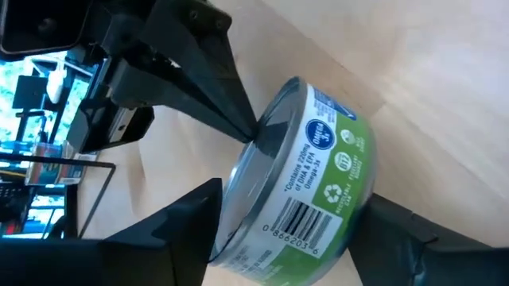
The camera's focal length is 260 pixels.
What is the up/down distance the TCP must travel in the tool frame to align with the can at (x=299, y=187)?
Up: 1.4 centimetres.
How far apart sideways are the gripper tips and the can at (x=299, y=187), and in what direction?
Right: 0.4 centimetres.
